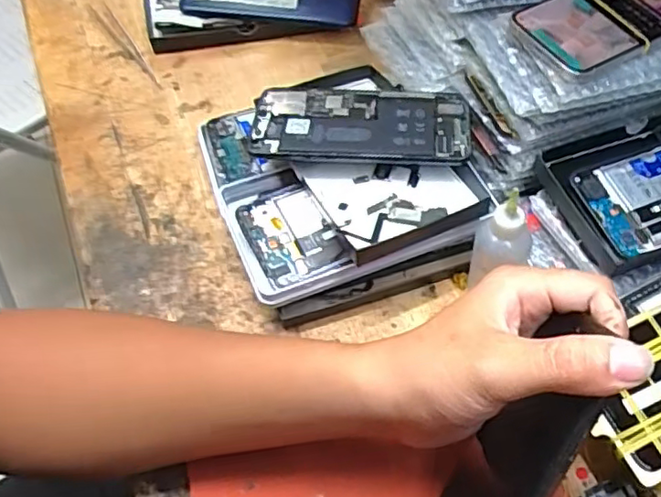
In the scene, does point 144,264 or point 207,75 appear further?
point 207,75

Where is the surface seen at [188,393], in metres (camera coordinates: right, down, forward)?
(-0.069, 0.072, 0.309)

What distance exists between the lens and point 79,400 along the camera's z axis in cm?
32.0

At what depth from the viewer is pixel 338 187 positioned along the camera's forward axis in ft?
1.385

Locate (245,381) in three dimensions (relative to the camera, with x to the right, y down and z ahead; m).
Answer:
(-0.041, 0.066, 0.304)

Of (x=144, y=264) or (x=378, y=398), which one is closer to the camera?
(x=378, y=398)

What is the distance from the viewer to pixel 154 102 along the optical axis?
53.2 centimetres

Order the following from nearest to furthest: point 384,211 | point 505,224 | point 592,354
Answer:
point 592,354, point 505,224, point 384,211

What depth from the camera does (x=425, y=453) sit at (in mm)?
338

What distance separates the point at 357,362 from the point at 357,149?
0.185m

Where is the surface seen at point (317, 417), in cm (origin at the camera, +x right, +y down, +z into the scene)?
(-0.5, 8.3, 29.5)

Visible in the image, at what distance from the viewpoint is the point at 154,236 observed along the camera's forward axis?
17.94 inches

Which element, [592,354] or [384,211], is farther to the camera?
[384,211]

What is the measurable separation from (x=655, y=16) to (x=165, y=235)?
0.376 meters

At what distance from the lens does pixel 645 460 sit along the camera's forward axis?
0.301 m

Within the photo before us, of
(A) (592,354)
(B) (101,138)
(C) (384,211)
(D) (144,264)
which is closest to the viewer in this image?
(A) (592,354)

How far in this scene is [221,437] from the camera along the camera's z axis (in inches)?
12.51

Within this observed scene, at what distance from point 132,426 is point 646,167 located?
357 millimetres

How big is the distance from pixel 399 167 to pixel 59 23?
0.363 metres

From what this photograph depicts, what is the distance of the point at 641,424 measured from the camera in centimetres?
30.7

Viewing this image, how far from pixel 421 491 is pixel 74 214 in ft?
1.025

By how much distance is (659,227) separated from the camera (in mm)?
366

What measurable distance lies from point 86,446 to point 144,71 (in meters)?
0.343
